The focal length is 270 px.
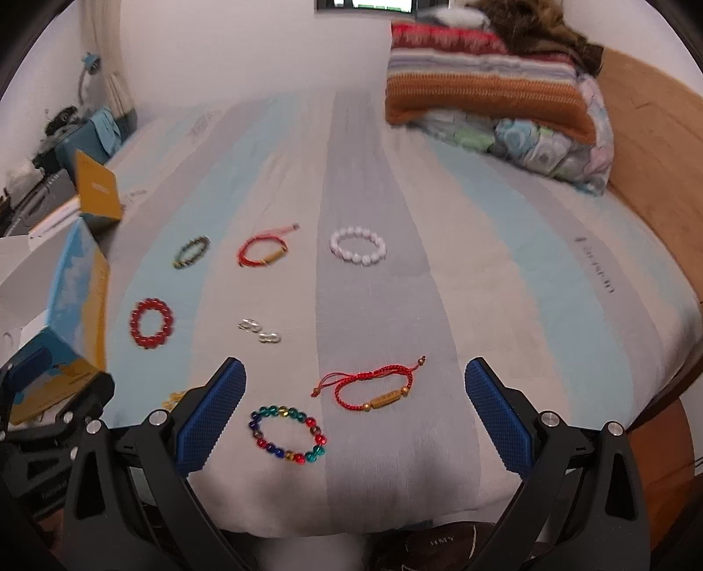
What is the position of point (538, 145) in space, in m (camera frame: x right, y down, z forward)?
(0.494, -0.386, 0.545)

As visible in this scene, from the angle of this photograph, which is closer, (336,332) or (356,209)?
(336,332)

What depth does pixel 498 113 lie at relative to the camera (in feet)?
1.90

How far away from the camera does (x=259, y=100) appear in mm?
905

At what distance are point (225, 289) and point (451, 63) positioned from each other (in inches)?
33.74

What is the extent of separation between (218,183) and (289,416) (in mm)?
506

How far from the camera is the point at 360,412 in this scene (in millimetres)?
232

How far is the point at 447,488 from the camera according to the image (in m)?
0.18

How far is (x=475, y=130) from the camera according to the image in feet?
2.19

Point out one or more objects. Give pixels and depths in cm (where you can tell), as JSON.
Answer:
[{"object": "wooden headboard", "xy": [650, 114]}, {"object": "bed", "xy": [505, 272], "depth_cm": 35.0}]

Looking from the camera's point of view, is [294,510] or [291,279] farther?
[291,279]

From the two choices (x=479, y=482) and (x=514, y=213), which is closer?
(x=479, y=482)

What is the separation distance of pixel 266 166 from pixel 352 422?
1.832 feet

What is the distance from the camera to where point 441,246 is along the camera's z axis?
14.93 inches

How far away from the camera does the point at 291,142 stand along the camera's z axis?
653mm

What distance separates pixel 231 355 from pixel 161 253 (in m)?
0.24

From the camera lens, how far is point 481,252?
37.6 centimetres

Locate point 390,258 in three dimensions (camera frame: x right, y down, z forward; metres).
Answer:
(0.043, -0.036, 0.358)
